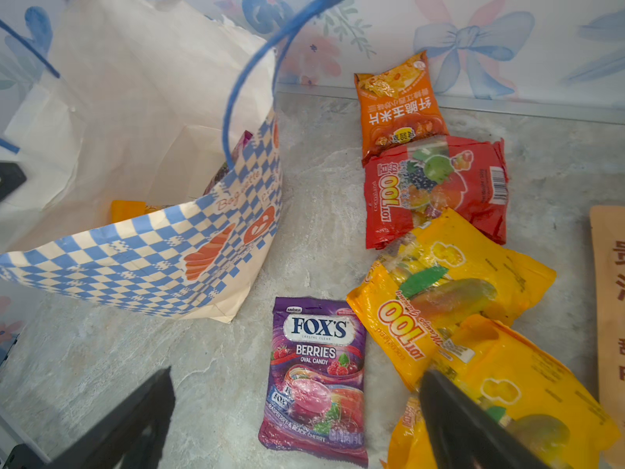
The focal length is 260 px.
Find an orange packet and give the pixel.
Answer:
(398, 106)

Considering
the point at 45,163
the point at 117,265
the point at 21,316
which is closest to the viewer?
the point at 117,265

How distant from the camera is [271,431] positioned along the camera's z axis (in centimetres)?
32.0

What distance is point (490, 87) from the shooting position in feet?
1.430

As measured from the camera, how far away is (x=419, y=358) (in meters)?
0.291

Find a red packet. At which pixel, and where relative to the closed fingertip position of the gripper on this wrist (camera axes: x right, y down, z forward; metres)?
(433, 190), offset (0.159, -0.103, 0.251)

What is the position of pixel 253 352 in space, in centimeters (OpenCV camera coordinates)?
(-8.7, 16.1, 38.0)

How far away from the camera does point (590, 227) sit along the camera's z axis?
1.130 feet

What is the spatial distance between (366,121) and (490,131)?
189 mm

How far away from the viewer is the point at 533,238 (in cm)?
35.3

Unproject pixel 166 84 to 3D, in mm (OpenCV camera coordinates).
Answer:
(-204, -194, 357)

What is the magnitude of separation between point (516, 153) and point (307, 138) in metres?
0.326

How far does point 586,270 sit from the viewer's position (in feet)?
1.082

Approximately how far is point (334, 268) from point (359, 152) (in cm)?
19.3

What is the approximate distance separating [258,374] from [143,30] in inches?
16.89

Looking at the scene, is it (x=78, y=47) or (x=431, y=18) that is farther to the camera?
(x=431, y=18)

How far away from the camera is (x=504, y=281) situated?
0.285 meters

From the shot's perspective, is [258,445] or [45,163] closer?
[45,163]

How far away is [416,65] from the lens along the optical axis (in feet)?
1.348
